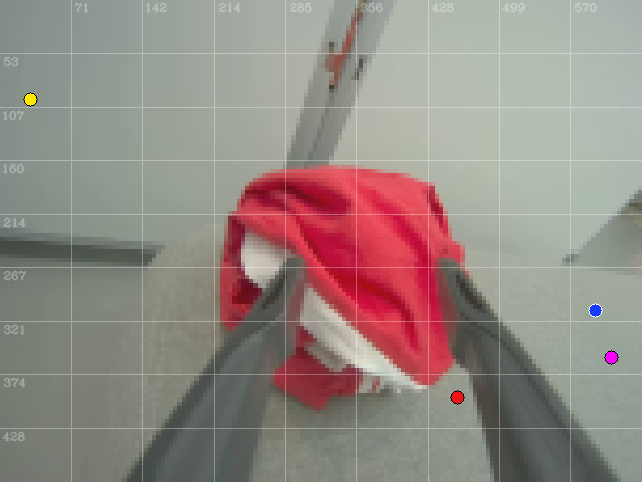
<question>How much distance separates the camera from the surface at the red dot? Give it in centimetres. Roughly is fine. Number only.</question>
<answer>24</answer>
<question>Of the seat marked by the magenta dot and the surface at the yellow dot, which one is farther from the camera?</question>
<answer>surface at the yellow dot</answer>
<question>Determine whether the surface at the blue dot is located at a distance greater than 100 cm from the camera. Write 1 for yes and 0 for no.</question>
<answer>0</answer>
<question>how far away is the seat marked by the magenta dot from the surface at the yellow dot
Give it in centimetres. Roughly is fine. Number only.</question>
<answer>81</answer>
